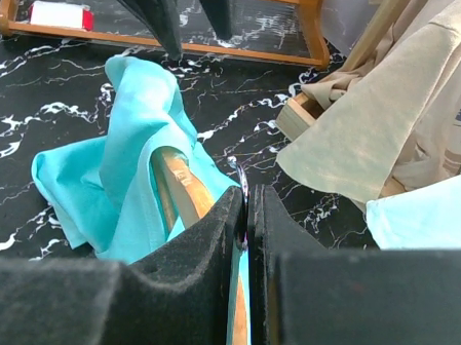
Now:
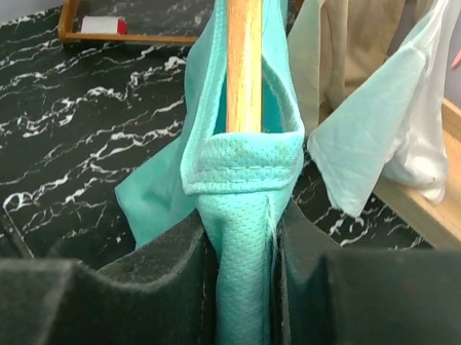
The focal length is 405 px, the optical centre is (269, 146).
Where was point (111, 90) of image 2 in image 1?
[74, 108]
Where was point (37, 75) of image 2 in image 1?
out of view
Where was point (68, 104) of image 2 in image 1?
[12, 125]
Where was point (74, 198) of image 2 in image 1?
hidden
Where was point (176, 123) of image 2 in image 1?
hidden
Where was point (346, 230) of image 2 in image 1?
hidden
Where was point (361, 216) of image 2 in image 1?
hidden
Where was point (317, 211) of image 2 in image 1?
hidden
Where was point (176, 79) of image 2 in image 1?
hidden
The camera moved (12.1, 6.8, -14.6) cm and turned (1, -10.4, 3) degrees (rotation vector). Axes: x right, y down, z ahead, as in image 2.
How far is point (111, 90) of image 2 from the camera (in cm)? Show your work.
Match in image 1: (74, 108)
Lens distortion: small
With the camera's turn undone = (74, 108) rotated by (-1, 10.4, -3) degrees = (157, 125)
Disparity in x = 157 − 111 = 46 px
Pixels from centre = 157 − 269 = -112 px
Depth = (focal length × move right − pixels from centre × move ahead) / disparity = (405 × 12.1 − (-112) × (-14.6)) / 46 = (4900.5 − 1635.2) / 46 = 3265.3 / 46 = 71.0 cm
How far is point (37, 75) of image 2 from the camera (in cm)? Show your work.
Match in image 1: out of view, so can't triangulate
Depth by eye ≈ 69.6 cm
